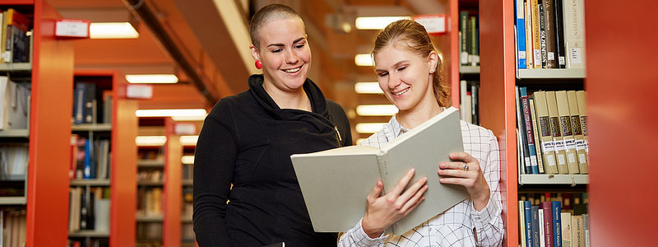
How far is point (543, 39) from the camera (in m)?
2.299
